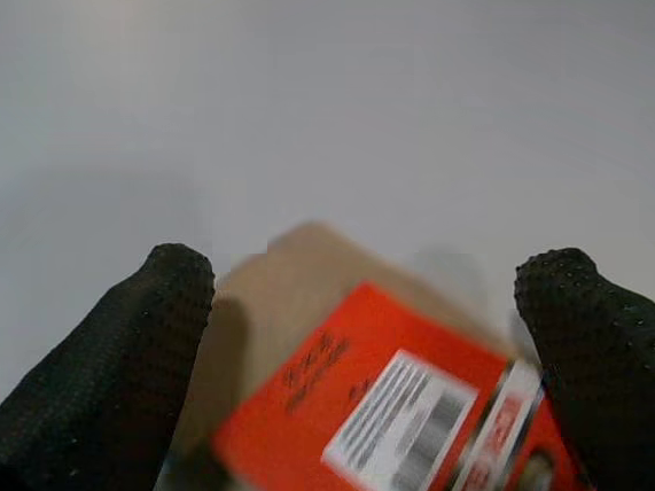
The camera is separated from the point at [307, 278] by 13.0 cm.
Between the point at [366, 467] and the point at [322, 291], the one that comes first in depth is the point at [366, 467].
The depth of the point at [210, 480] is 9.2 cm.
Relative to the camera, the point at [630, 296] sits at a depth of 7.6 cm.
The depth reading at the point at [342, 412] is 9.6 cm.
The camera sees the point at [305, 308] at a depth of 11.9 cm.
